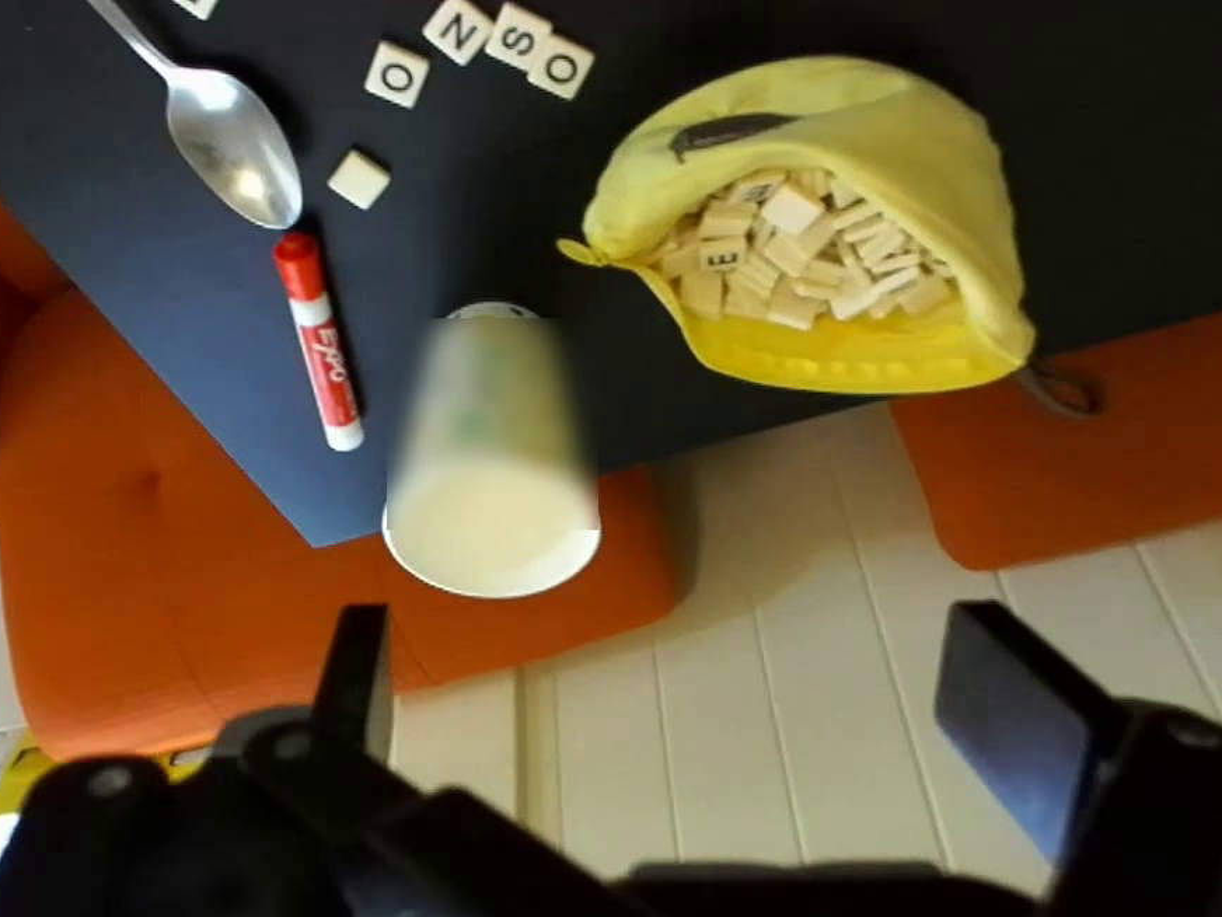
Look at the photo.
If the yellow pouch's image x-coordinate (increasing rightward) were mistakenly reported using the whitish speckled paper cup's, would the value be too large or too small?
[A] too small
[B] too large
A
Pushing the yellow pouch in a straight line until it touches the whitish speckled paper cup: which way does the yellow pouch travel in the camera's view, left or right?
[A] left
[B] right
A
